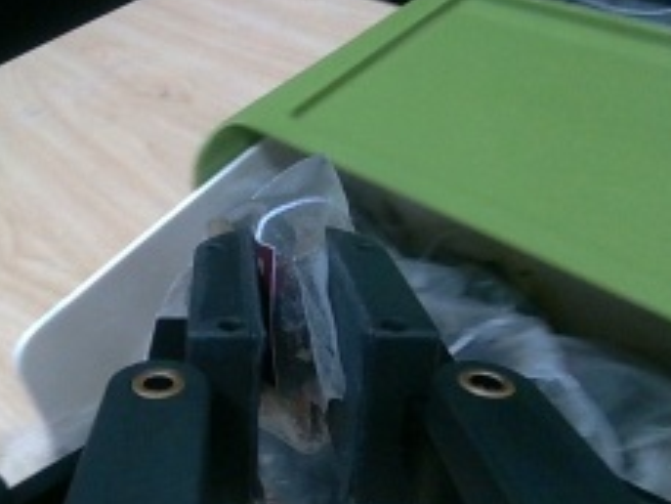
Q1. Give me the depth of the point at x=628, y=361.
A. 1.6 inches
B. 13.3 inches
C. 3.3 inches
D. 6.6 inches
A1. D. 6.6 inches

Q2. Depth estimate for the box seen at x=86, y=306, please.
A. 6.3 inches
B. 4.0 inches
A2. A. 6.3 inches

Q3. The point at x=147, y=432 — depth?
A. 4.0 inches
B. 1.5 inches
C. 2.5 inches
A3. C. 2.5 inches

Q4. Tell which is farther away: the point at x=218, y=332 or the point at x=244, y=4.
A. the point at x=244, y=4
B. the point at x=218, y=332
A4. A. the point at x=244, y=4

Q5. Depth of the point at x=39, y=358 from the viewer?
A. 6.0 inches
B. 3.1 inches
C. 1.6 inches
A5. A. 6.0 inches

